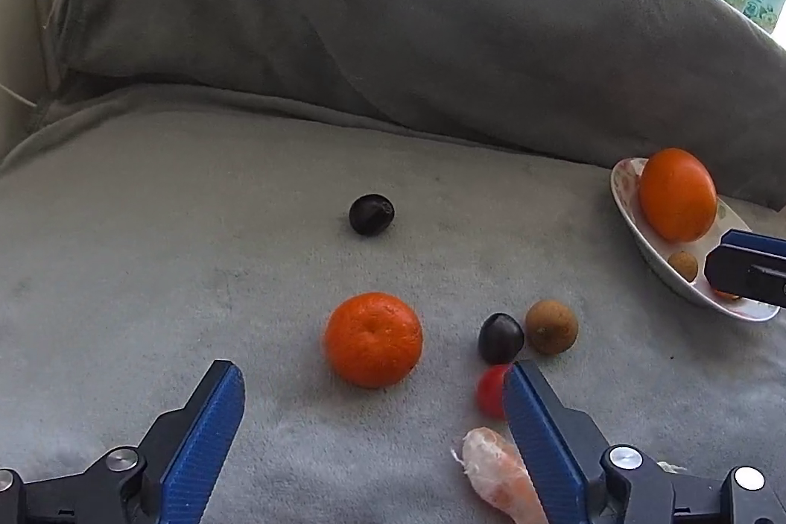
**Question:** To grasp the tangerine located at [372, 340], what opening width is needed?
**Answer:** ~4.1 centimetres.

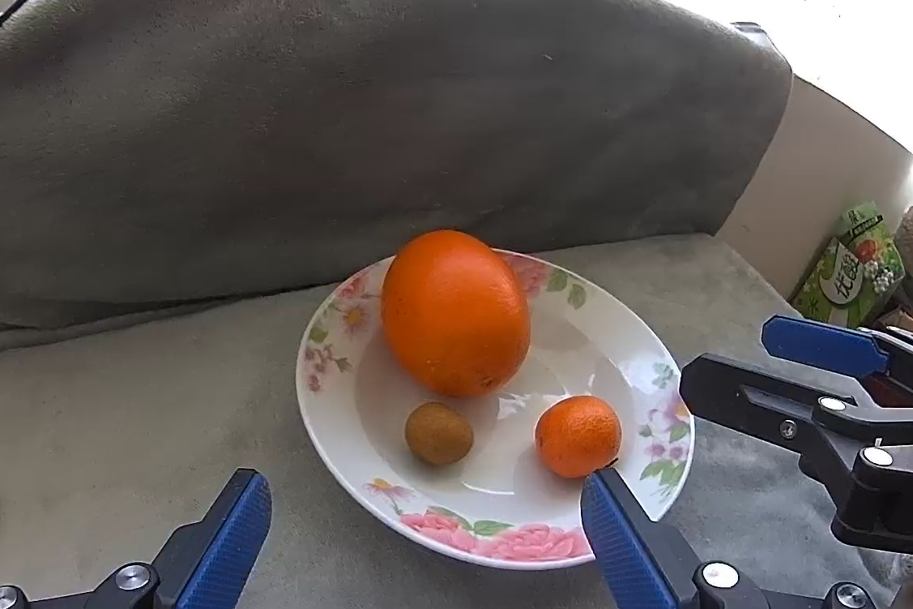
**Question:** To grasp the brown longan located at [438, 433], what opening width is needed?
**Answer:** ~2.7 centimetres.

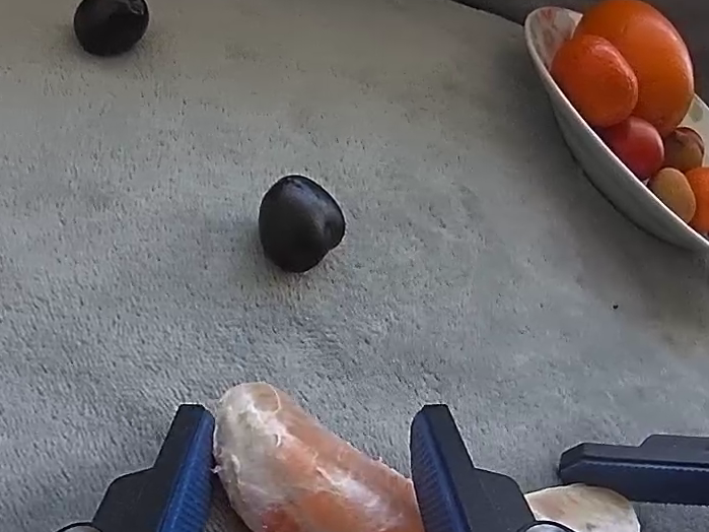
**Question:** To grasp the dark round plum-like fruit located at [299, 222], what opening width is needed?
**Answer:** ~2.3 centimetres.

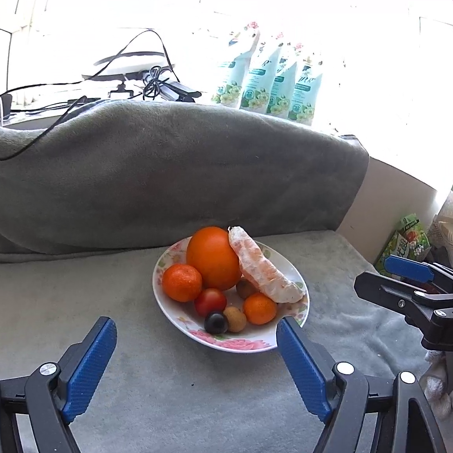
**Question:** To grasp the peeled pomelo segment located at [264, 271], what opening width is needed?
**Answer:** ~3.0 centimetres.

